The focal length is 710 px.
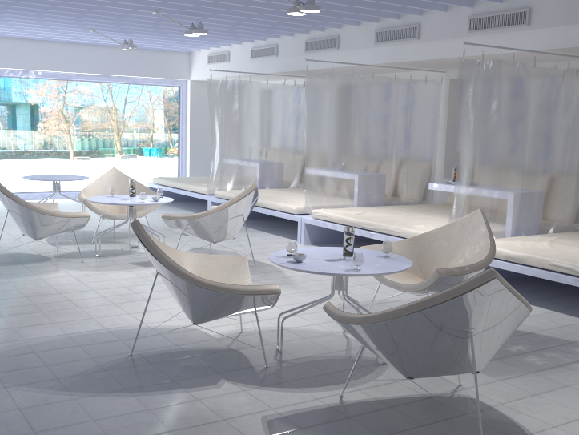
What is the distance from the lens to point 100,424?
9.85 feet

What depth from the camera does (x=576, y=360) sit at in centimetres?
408

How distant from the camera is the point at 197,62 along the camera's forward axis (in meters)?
12.0

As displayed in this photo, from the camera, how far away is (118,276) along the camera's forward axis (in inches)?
231

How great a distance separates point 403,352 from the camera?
9.84 ft

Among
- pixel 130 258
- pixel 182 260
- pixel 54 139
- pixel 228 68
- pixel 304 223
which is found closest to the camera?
pixel 182 260

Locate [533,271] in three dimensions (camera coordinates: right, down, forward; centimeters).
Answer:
(179, 39, 522)

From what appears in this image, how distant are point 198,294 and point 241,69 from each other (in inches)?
299

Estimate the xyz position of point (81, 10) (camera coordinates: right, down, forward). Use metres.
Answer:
(-2.33, -2.31, 7.97)

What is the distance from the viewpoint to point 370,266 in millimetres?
3907

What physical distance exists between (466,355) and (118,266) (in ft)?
13.0

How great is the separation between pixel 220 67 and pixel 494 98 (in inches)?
244

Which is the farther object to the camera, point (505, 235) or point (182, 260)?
point (505, 235)

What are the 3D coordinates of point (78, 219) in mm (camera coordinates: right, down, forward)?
(-1874, 22, 6261)

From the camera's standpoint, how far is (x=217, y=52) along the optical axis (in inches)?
447

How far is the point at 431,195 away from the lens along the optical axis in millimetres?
8747

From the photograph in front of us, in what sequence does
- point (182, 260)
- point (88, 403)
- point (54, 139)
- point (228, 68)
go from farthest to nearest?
point (54, 139) > point (228, 68) > point (182, 260) > point (88, 403)

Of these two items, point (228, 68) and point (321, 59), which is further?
point (228, 68)

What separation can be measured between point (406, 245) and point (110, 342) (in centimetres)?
217

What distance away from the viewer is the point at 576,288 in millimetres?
5986

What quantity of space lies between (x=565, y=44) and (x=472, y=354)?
4081 millimetres

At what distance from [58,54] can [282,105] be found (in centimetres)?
371

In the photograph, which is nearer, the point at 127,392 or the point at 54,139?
the point at 127,392
